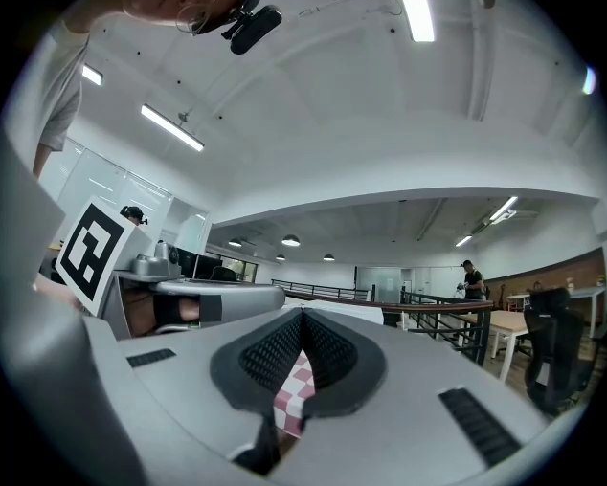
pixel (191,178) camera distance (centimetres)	267
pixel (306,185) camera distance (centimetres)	203
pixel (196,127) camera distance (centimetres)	205
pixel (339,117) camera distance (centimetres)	192
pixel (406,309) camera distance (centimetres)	103
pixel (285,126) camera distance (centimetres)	224
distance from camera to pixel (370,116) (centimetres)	176
